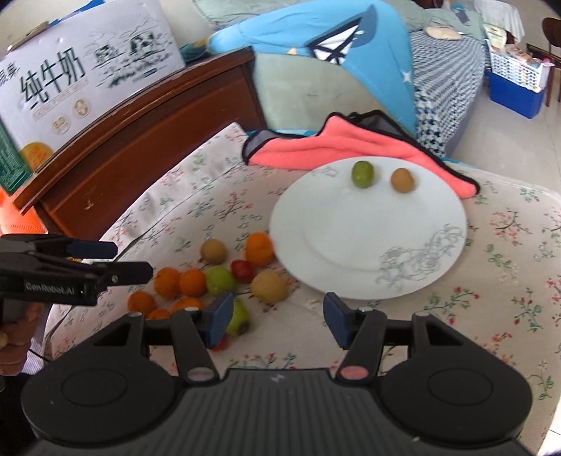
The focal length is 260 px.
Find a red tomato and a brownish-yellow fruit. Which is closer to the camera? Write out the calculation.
Red tomato: pixel (242, 269), depth ≈ 24.2 cm
Brownish-yellow fruit: pixel (269, 288), depth ≈ 21.4 cm
Depths: 21.4 < 24.2
Answer: brownish-yellow fruit
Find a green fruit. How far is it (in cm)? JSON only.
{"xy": [363, 170], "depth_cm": 27.8}
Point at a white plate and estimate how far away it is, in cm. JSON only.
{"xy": [374, 242], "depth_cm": 23.5}
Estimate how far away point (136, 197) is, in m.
0.39
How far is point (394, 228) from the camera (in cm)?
23.8
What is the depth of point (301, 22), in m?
0.31
